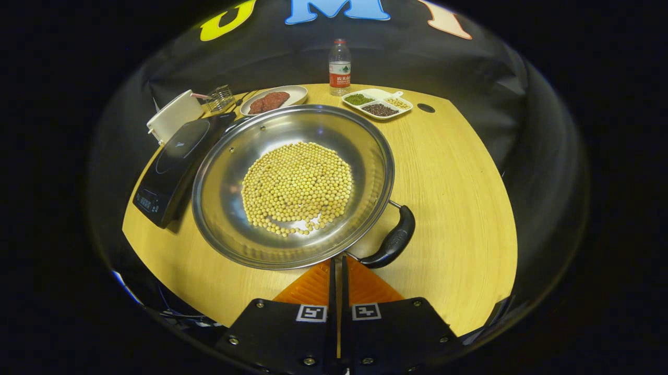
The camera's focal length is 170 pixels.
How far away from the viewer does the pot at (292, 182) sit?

approx. 231 millimetres

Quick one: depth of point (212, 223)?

approx. 165 millimetres

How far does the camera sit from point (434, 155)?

approx. 276 millimetres

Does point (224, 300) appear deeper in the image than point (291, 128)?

no

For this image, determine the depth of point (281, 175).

approx. 238 millimetres

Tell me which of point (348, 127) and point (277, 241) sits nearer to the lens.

point (277, 241)

